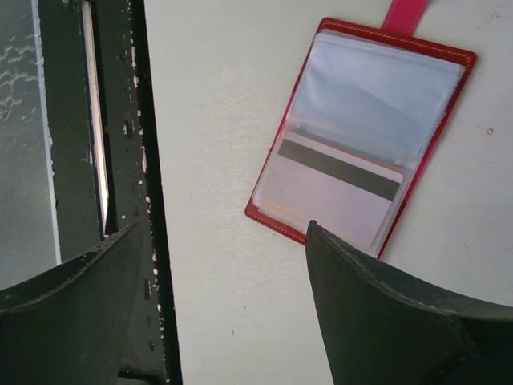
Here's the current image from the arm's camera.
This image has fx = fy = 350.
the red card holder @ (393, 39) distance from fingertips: 18.7 cm
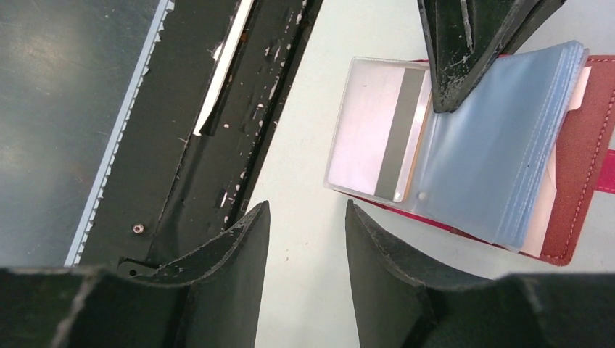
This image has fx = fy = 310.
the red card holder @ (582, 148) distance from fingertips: 13.6 cm
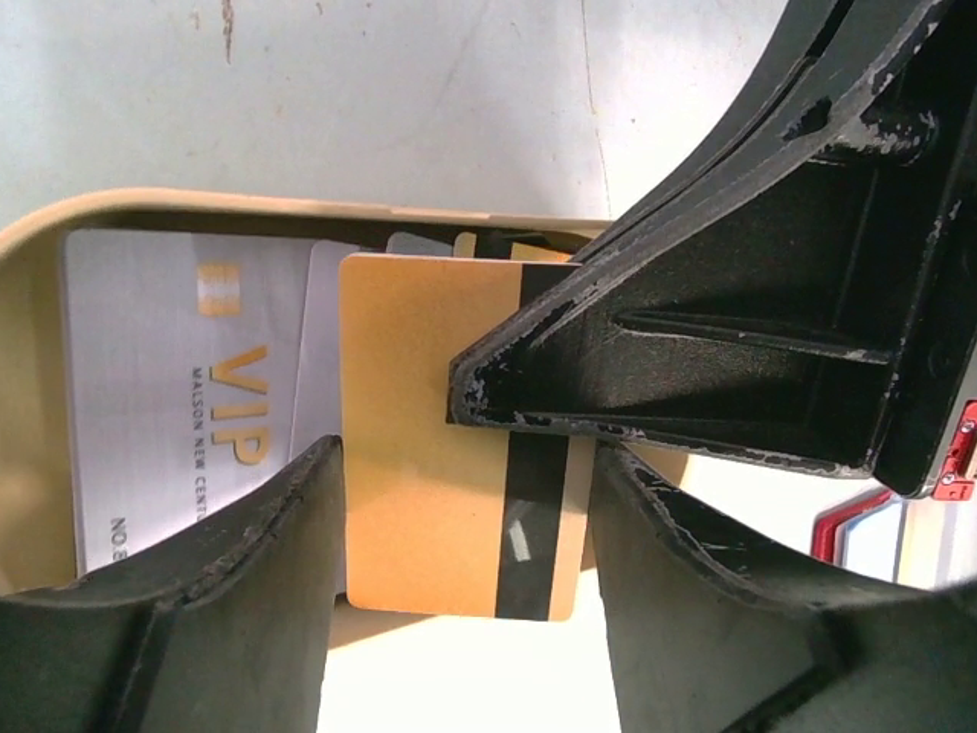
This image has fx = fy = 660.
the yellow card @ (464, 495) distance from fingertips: 1.5 cm
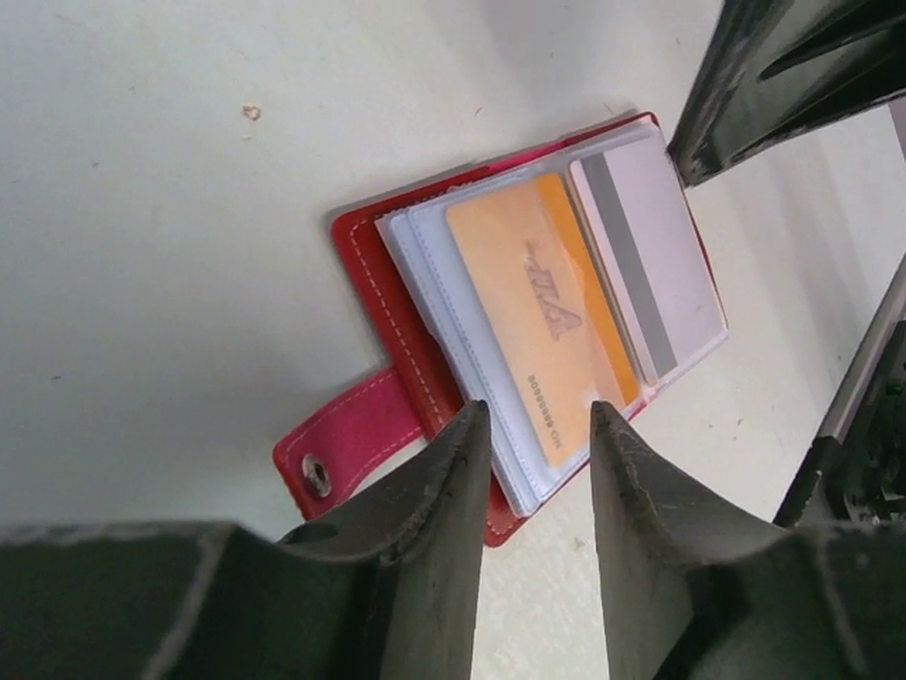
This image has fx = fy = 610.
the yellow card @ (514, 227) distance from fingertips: 6.7 cm
